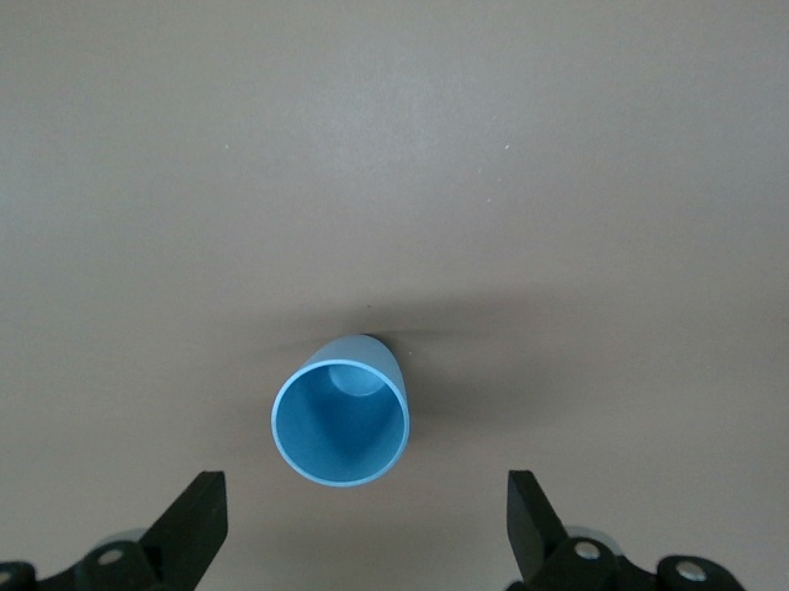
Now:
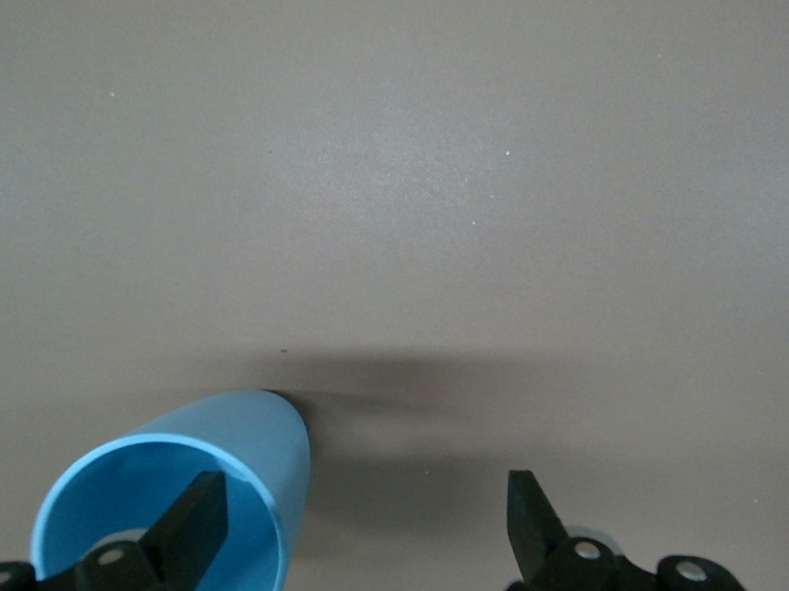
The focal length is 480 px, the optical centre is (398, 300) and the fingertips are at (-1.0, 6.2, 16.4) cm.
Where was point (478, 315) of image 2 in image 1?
[499, 265]
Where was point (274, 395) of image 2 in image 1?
[369, 337]
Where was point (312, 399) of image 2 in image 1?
[393, 336]
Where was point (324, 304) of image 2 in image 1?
[392, 270]
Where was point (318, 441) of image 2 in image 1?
[404, 364]
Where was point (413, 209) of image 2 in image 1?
[444, 195]
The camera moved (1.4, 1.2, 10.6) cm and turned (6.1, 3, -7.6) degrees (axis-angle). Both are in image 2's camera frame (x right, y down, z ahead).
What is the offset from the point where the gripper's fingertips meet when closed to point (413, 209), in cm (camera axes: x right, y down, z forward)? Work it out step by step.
In image 1: (444, 195)
Lens distortion: small
Without the rotation = (444, 195) rotated by (-6.1, -3, 7.6) degrees = (428, 253)
Shift in y = 253 - 209 = 44 px
Pixels from centre = 253 - 300 = -47 px
Depth = (focal length · move down - pixels from centre · move ahead) / shift = (480 · 1.2 - (-47) · 10.6) / 44 = (576 - (-498.2)) / 44 = 1074.2 / 44 = 24.4 cm
Right of the camera = (x - centre x) · depth / focal length = (413 - 398) · 24.4 / 480 = 0.8 cm
Down from the camera = (y - centre y) · depth / focal length = (209 - 300) · 24.4 / 480 = -4.6 cm
Offset = (right, down, depth) - fingertips = (0.8, -4.6, 24.4) - (-1.0, 6.2, 16.4) = (1.8, -10.8, 8.0) cm
If I closed now, would that point be between the fingertips? no
